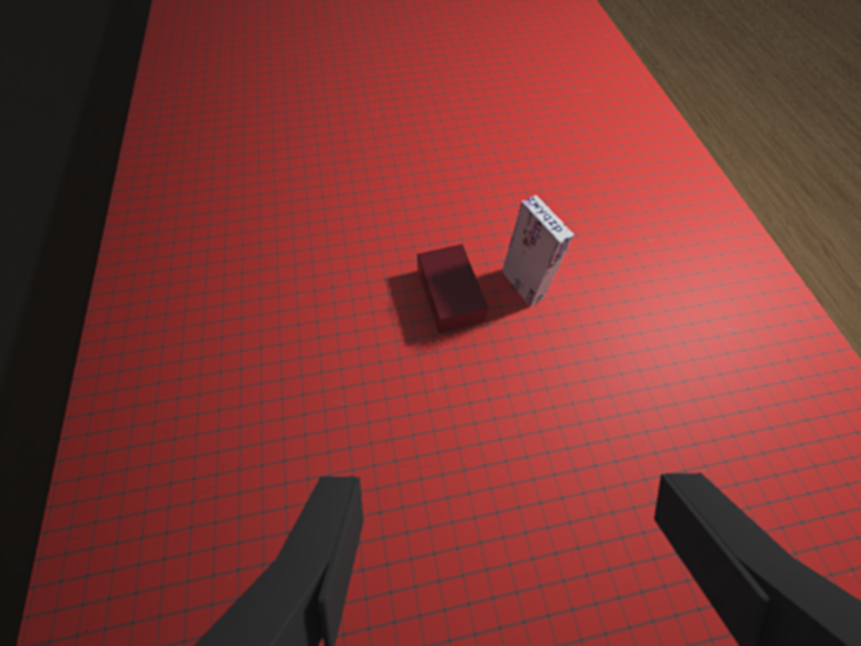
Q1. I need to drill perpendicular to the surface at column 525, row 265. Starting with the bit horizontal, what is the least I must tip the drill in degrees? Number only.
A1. 0

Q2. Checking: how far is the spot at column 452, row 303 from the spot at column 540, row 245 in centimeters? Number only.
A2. 9

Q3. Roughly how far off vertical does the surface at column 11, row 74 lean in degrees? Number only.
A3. 0

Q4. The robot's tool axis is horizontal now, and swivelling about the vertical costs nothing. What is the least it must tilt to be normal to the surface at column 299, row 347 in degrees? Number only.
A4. 90

